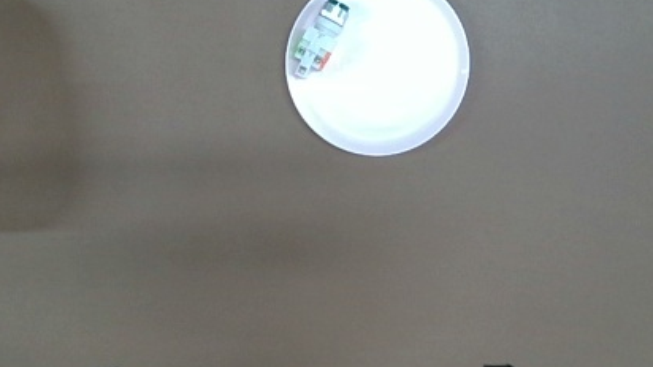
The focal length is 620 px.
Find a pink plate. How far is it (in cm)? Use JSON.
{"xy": [393, 83], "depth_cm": 63.5}
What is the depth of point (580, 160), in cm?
63.7
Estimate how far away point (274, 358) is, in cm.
68.7
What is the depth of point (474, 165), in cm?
64.4
